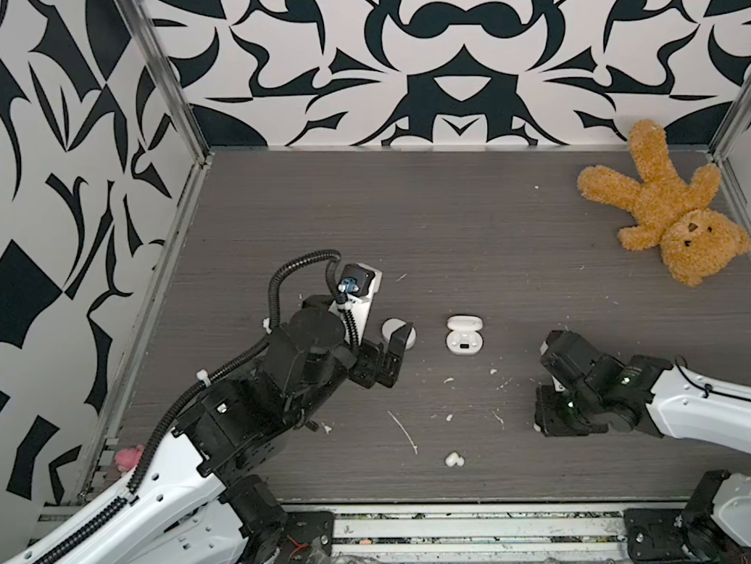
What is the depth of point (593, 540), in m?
0.773
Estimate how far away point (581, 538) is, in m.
0.772
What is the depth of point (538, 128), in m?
1.250
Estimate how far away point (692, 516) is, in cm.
67.1
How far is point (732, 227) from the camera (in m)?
1.005
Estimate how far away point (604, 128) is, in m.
1.253
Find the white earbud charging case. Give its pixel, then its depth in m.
(464, 337), 0.938 m
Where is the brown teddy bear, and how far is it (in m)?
(698, 246), 0.983 m
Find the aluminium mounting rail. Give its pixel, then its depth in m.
(415, 537), 0.768 m
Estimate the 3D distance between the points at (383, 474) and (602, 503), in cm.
32.1
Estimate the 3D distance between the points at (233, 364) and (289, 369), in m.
0.082
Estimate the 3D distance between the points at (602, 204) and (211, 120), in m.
0.864
